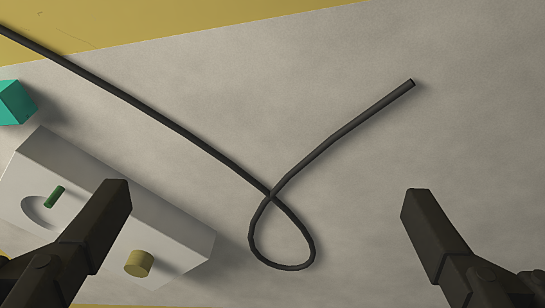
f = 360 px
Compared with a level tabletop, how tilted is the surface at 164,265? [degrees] 0
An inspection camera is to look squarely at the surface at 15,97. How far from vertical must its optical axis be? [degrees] 90
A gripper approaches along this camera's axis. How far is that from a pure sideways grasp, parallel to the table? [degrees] 47
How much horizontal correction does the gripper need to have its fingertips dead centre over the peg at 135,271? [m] 0.190
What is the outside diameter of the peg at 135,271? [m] 0.019
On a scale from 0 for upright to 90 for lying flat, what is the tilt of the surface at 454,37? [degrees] 90
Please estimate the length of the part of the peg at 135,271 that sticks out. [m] 0.013
